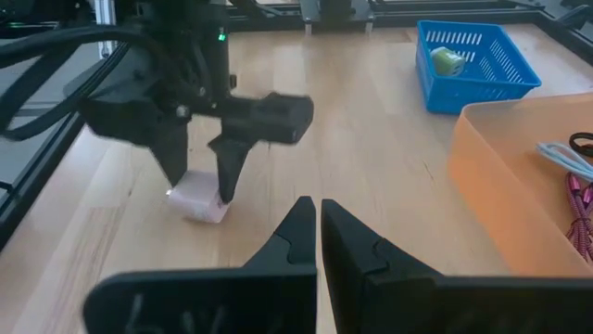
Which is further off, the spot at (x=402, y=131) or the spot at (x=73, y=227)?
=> the spot at (x=402, y=131)
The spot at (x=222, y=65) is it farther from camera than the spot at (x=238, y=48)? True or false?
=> false
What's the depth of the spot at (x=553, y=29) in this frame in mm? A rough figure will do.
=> 506 mm
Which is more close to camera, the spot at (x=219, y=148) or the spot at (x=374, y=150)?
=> the spot at (x=219, y=148)
